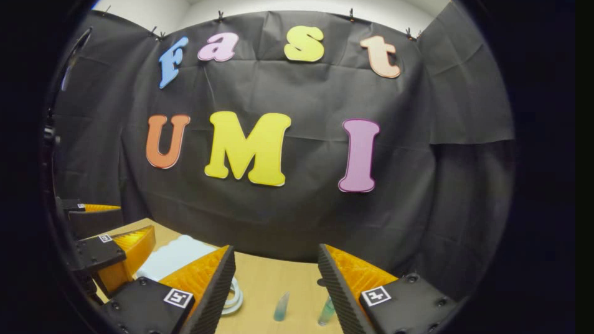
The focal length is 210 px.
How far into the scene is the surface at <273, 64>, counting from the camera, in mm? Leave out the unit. 794
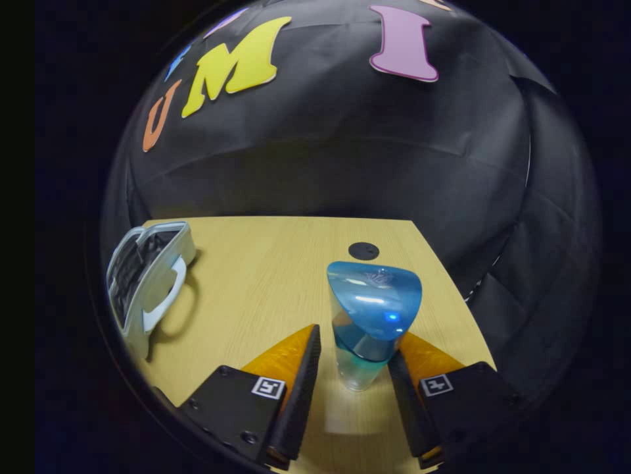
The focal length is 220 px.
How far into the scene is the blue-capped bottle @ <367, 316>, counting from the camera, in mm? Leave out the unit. 74
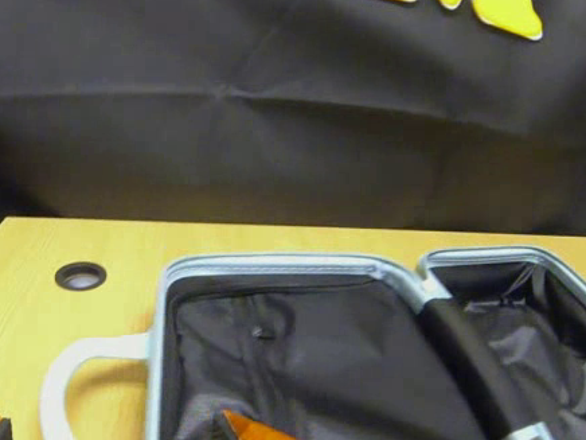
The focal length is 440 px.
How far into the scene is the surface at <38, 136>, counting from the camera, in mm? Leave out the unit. 421
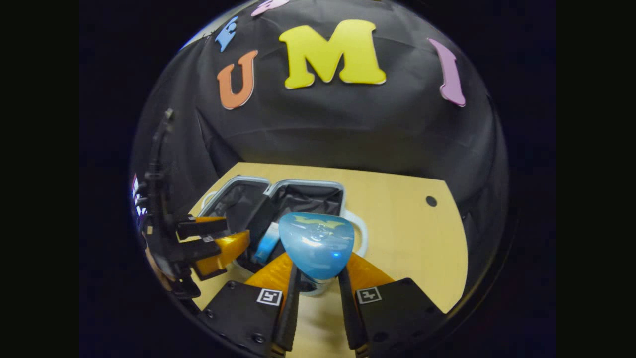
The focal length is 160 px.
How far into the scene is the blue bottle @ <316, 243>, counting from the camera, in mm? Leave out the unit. 86
